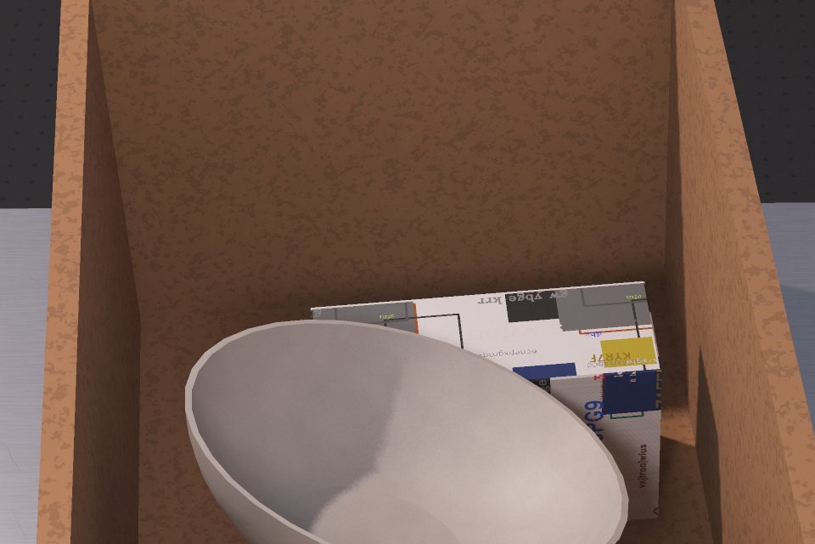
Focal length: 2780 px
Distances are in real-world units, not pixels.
[request] If I drew a straight line from point column 722, row 166 to point column 216, row 155, how long would it be?
[reply] About 0.30 m
[request] So how far away from us is point column 216, row 155 in this picture?
[reply] About 1.38 m
[request] Roughly how far is point column 253, row 414 from point column 552, row 439 in the actual scene?
[reply] About 0.13 m
